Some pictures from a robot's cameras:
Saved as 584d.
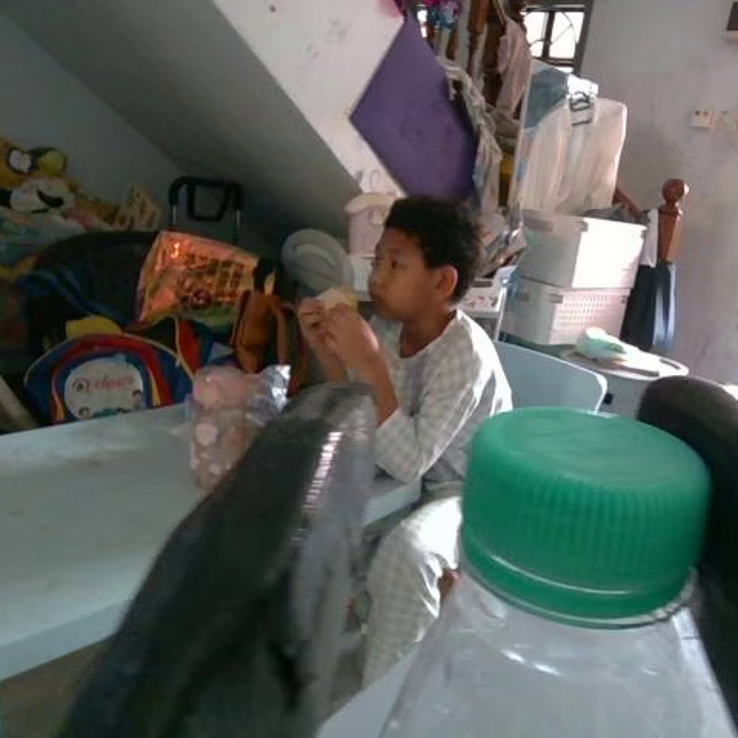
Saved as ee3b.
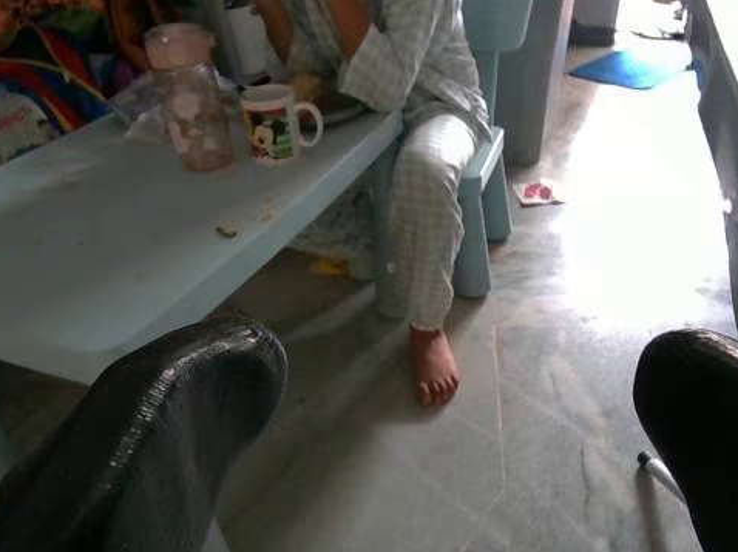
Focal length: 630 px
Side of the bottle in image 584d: right.
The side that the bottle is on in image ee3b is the left.
